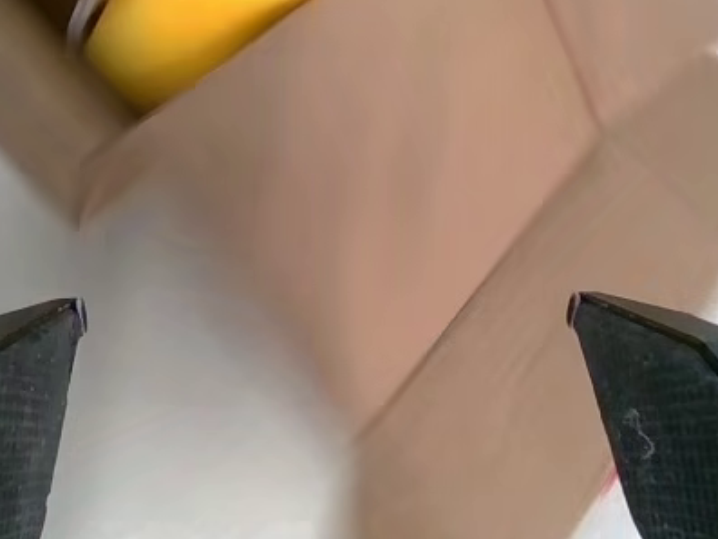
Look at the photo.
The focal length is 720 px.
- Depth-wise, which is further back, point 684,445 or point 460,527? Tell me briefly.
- Point 460,527, I'd say.
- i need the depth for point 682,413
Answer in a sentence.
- It's 0.079 meters away.
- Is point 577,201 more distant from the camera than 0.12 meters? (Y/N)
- Y
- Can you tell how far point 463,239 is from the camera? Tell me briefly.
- Maybe 0.200 meters.
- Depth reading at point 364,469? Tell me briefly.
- 0.197 meters from the camera.
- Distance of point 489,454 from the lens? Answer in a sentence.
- It's about 0.197 meters away.
